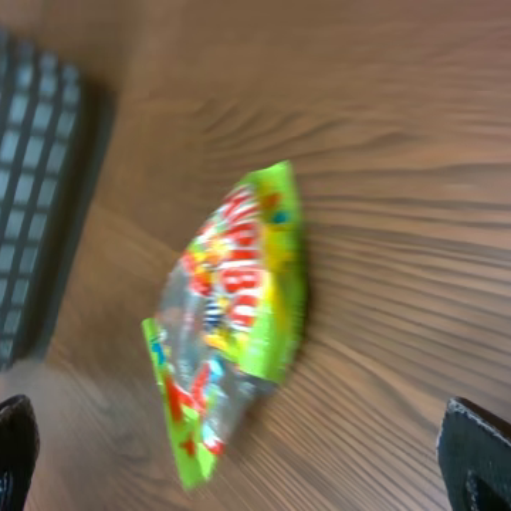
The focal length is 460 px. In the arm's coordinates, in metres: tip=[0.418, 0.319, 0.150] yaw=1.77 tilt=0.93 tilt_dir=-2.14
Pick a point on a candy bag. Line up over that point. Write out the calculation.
Candy bag: at (222, 331)
Where the gripper would land: (478, 374)
Gap right in the image ≈ -0.120 m
Gap up in the image ≈ 0.019 m
Image right, in the arm's axes = (cos(yaw), sin(yaw)) = (cos(1.77), sin(1.77)) = (-0.198, 0.980)
Image up, in the arm's axes = (-sin(yaw), cos(yaw)) = (-0.980, -0.198)
Move = gap right × image right + gap up × image up = -0.120 × (-0.198, 0.980) + 0.019 × (-0.980, -0.198) = (0.005, -0.121) m
Goal = tip + move = (0.418, 0.319) + (0.005, -0.121) = (0.423, 0.198) m
Length of the move = √(0.005² + (-0.121)²) = 0.121 m
Already lined up (within 0.02 m)? 0.121 ≥ 0.02, so no
